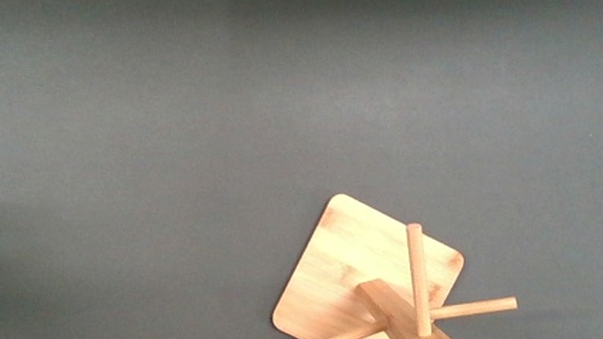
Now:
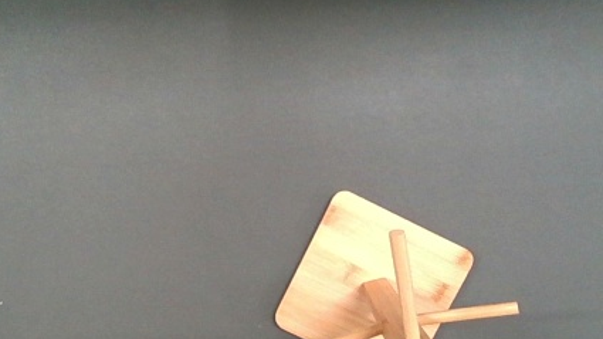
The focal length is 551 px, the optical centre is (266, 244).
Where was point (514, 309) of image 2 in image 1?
[512, 304]
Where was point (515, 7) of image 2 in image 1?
[502, 22]
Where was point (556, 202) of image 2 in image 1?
[540, 206]
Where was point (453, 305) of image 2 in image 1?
[447, 303]
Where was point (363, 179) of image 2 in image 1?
[359, 183]
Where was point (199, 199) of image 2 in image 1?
[197, 201]
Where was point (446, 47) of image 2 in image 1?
[437, 58]
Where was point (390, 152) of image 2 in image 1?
[385, 157]
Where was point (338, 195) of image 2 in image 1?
[335, 198]
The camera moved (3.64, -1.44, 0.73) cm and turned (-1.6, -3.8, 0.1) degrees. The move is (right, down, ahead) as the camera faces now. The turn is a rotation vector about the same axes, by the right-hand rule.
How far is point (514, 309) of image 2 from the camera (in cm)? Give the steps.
Same point in image 1: (512, 304)
Lens distortion: small
Corrected for the turn = (512, 304) rotated by (1.6, 3.8, -0.1) degrees = (557, 290)
Disparity in x = 557 - 514 = 43 px
Pixels from centre = 557 - 266 = 291 px
Depth = (focal length * move right - pixels from centre * move ahead) / disparity = (551 * 3.64 - 291 * 0.73) / 43 = (2005.64 - 212.43) / 43 = 1793.21 / 43 = 41.7 cm
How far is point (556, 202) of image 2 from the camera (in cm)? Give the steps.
Same point in image 1: (540, 206)
Lens distortion: small
Corrected for the turn = (540, 206) rotated by (1.6, 3.8, -0.1) degrees = (588, 188)
Disparity in x = 588 - 556 = 32 px
Pixels from centre = 588 - 266 = 322 px
Depth = (focal length * move right - pixels from centre * move ahead) / disparity = (551 * 3.64 - 322 * 0.73) / 32 = (2005.64 - 235.06) / 32 = 1770.58 / 32 = 55.3 cm
